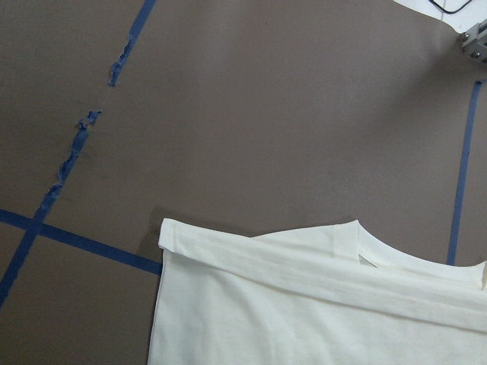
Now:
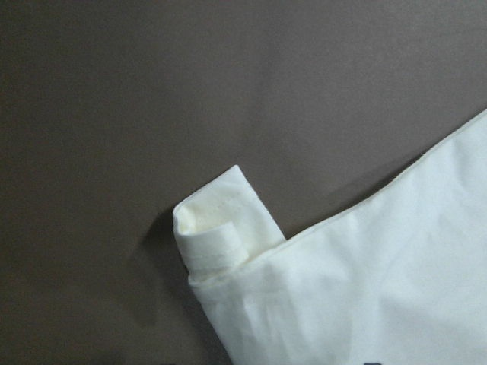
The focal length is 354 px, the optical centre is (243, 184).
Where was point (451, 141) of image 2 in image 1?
out of view
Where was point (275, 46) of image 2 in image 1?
out of view
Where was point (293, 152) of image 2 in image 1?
out of view
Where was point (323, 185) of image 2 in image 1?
out of view
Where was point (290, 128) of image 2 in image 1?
out of view
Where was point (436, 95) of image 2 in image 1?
out of view
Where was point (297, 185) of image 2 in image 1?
out of view
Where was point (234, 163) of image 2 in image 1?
out of view
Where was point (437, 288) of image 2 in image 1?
out of view
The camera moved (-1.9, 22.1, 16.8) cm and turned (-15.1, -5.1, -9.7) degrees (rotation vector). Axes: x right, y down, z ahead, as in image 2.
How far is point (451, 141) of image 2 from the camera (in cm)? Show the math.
Same point in image 1: out of view, so can't triangulate
Estimated depth ~ 18.9 cm
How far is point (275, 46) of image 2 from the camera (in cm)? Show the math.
Same point in image 1: out of view, so can't triangulate
Estimated depth ~ 17.3 cm
